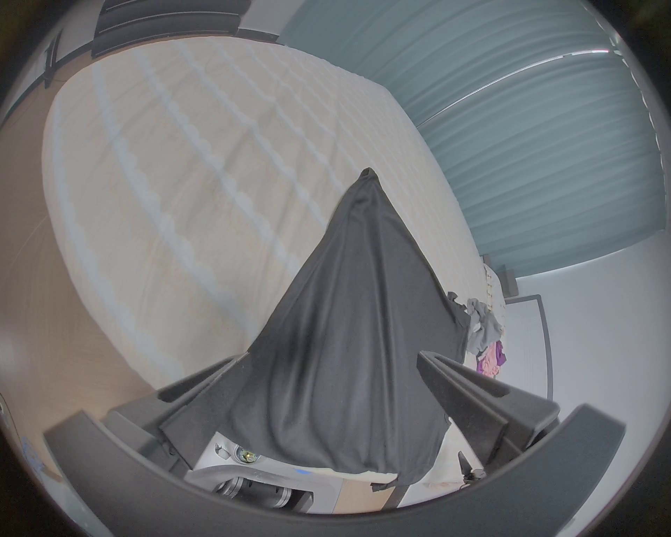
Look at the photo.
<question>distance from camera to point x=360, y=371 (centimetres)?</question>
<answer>21.2 cm.</answer>
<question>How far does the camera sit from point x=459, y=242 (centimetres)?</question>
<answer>73.9 cm.</answer>
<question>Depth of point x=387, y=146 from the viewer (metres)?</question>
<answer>0.455 m.</answer>
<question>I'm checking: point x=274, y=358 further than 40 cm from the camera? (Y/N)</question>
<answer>N.</answer>
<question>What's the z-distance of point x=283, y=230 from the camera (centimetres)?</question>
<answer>19.7 cm.</answer>
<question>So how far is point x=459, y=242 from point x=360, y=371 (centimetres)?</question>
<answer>80.4 cm.</answer>
